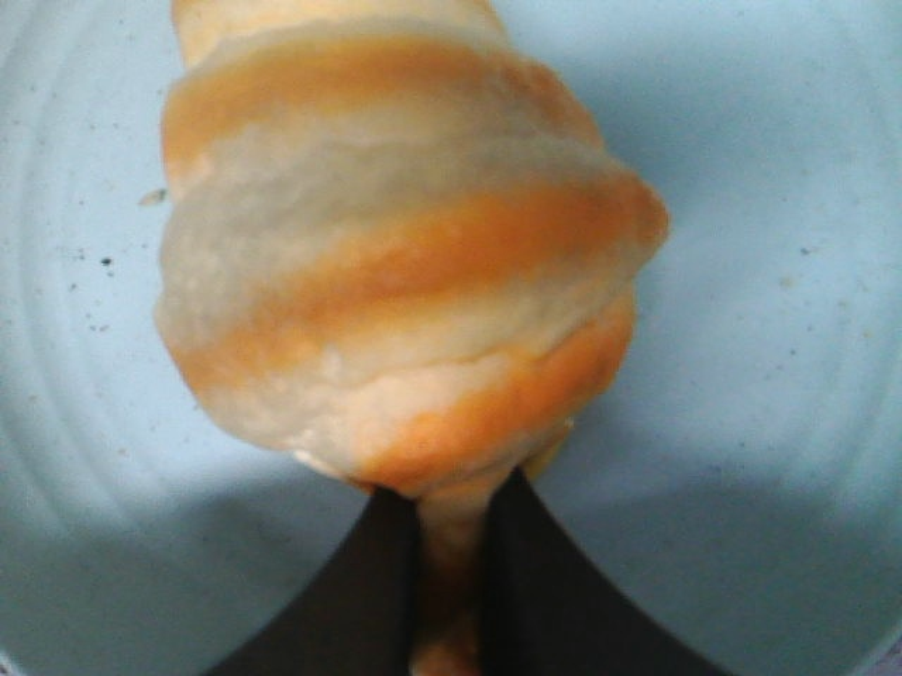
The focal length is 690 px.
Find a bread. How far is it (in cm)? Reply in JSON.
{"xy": [402, 269], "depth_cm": 8.8}
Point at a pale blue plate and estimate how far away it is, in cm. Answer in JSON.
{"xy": [761, 211], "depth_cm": 14.5}
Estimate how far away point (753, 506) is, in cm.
13.4
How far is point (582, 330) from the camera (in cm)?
10.2
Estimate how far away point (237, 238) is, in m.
0.10
